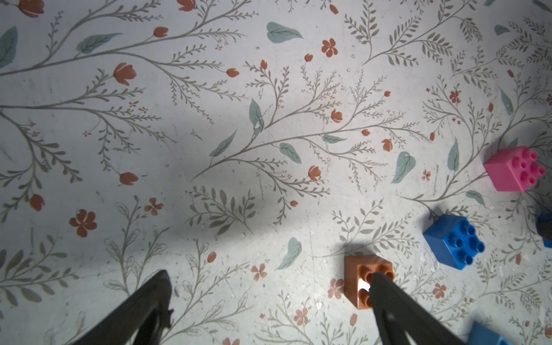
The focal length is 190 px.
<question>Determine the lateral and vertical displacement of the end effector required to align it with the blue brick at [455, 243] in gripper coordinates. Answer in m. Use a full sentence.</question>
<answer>To center the blue brick at [455, 243] on the tool axis, the gripper moves 0.149 m right and 0.034 m down.</answer>
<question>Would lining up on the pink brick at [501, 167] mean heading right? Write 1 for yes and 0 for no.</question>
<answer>1</answer>
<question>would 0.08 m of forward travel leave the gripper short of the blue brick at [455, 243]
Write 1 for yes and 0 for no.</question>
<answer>0</answer>
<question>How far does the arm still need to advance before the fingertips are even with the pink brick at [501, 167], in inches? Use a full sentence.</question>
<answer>Only counting the approach direction, the pink brick at [501, 167] is forward of the fingertip plane by 4.2 in.</answer>
